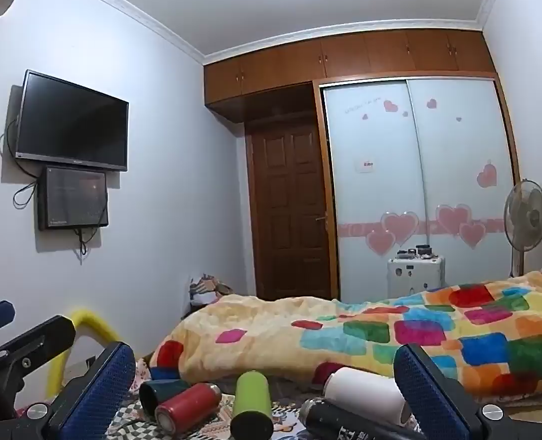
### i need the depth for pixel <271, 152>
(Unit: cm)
317.5 cm

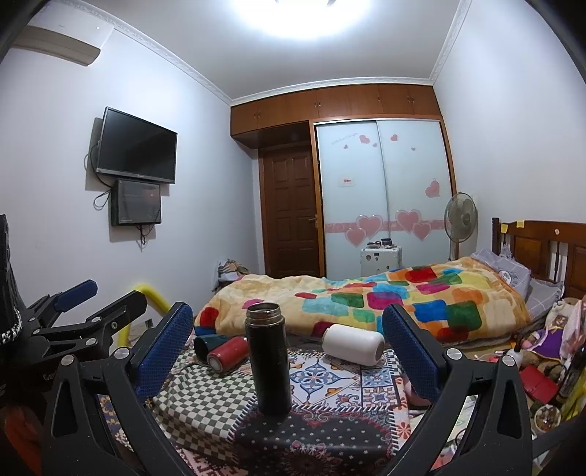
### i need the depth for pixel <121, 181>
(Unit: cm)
109.6 cm

